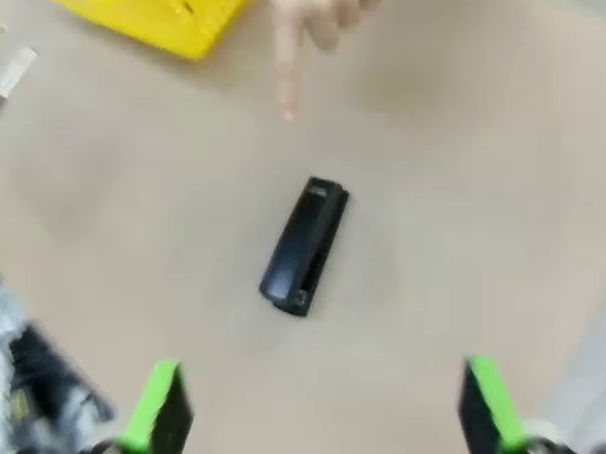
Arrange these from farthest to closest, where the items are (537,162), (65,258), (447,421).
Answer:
1. (65,258)
2. (537,162)
3. (447,421)

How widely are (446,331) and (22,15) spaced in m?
0.821

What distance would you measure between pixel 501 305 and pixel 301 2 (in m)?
0.283

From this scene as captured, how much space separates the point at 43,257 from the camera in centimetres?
54.9

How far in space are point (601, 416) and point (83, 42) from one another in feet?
4.549

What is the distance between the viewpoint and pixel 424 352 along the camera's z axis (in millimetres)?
393

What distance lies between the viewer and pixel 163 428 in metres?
0.110

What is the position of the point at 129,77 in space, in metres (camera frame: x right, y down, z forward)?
(-0.217, -0.183, 0.579)

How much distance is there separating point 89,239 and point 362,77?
0.344 meters

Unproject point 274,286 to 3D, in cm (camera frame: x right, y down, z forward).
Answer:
(-2.3, 4.7, 39.4)

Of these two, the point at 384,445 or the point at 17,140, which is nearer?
the point at 384,445

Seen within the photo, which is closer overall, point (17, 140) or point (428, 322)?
point (428, 322)

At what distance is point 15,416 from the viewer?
2.209ft

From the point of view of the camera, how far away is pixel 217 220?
0.483 metres

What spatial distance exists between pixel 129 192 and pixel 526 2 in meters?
0.470

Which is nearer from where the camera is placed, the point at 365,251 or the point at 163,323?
the point at 365,251

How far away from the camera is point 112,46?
60.7cm

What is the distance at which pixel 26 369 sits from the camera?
667mm

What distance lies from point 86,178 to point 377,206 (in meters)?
0.345

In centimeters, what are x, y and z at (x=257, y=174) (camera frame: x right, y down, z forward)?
(-4.4, -5.1, 48.3)

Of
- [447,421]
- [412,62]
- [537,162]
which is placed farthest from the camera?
[412,62]

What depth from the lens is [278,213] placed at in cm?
46.5

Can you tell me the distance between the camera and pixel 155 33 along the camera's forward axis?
0.495 metres
